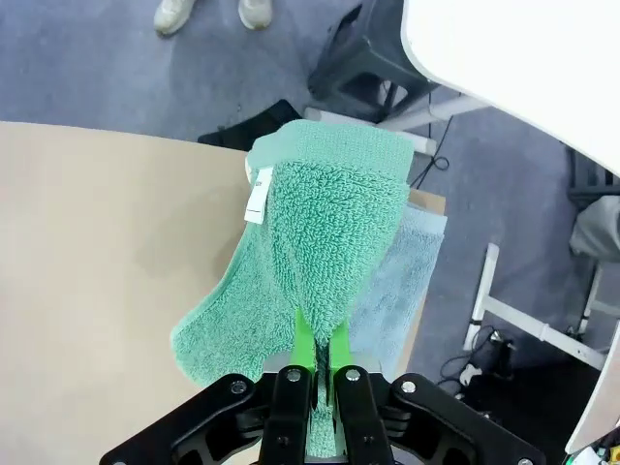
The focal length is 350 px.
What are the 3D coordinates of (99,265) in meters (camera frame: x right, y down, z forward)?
(-0.203, 0.024, 0.292)

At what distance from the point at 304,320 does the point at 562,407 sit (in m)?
1.527

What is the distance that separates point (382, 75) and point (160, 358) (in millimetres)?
860

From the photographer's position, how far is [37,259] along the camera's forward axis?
0.903 feet

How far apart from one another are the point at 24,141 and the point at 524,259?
181.2 cm

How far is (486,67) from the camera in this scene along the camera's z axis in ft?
1.147

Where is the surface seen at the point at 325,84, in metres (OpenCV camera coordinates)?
(0.046, -0.503, 1.054)

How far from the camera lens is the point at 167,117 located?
3.509ft

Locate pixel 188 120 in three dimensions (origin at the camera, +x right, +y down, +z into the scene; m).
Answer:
(-0.416, -0.406, 1.088)

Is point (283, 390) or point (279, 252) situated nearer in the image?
point (283, 390)

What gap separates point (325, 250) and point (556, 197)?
6.075 ft

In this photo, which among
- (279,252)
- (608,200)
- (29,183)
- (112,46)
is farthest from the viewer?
(608,200)

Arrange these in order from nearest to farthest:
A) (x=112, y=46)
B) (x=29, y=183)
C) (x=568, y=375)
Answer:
1. (x=29, y=183)
2. (x=112, y=46)
3. (x=568, y=375)

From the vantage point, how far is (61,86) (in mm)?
958

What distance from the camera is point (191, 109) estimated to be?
3.554 feet

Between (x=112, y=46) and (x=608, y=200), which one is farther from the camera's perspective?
(x=608, y=200)

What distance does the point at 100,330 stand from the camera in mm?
300

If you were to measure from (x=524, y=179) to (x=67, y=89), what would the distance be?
6.395 ft

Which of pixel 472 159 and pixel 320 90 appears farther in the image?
pixel 472 159

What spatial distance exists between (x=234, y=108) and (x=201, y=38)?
0.972ft

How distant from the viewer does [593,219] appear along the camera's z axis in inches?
50.09

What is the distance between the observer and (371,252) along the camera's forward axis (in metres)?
0.132

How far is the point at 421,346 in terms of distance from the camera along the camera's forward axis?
1426mm
